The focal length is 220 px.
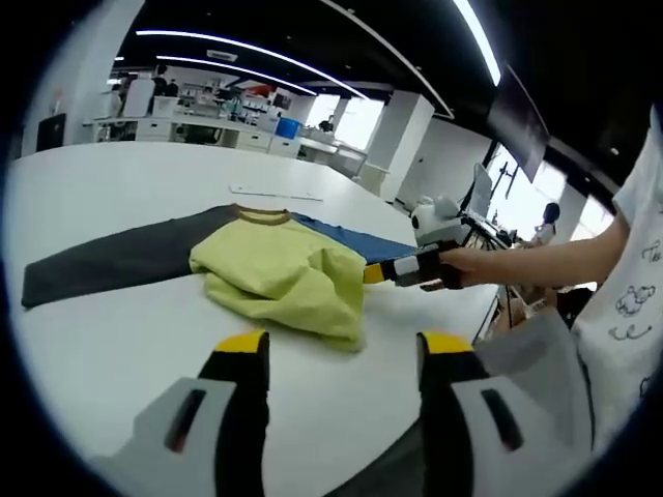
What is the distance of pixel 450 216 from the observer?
298mm

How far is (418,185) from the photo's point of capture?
5.062 metres

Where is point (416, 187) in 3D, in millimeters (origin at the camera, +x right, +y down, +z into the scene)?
(1881, -1360, 5091)

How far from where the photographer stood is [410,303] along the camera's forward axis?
1.211 ft

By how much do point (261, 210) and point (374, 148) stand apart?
4.533 m

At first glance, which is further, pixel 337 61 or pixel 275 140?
pixel 337 61

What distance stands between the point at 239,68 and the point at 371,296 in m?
7.160

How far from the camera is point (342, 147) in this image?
2.835 meters

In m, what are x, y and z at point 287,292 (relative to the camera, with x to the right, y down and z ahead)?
(-0.062, 0.057, 0.242)

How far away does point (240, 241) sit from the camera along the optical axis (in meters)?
0.330

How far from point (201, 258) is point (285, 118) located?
2.810 meters

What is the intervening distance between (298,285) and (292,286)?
0.040 ft

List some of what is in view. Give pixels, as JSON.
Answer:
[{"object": "white bench", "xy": [104, 331]}]

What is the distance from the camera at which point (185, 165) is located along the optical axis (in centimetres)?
53.7

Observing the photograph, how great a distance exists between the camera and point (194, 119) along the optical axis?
6.062 feet

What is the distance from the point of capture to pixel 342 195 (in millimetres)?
838

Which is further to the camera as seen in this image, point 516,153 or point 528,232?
point 528,232

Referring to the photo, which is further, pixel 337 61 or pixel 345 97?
pixel 345 97
